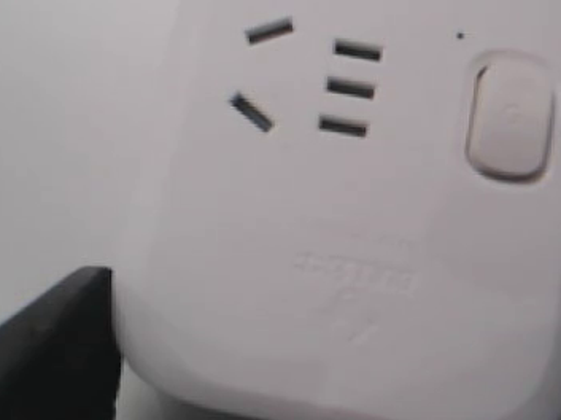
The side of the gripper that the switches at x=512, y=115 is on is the right.
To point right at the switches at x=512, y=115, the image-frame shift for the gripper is up.
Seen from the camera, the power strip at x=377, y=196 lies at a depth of 4.4 inches.
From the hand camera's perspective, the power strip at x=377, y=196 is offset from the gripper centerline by 1.0 inches up.
